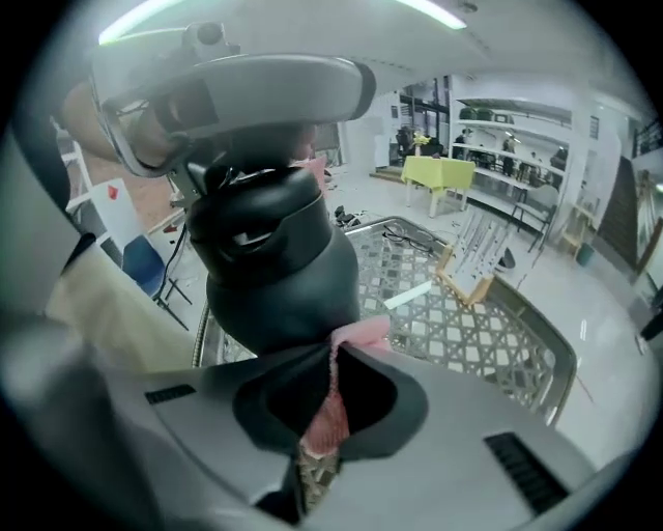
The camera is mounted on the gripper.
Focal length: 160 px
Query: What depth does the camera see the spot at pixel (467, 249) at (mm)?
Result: The depth is 223 millimeters.
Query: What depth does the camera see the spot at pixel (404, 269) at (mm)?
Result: The depth is 327 millimeters.
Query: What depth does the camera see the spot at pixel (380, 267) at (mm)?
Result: The depth is 341 millimeters.
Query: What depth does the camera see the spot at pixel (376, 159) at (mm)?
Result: The depth is 4385 millimeters.
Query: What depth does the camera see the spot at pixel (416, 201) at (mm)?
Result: The depth is 2381 millimeters.
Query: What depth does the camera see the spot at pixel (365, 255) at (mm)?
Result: The depth is 376 millimeters.
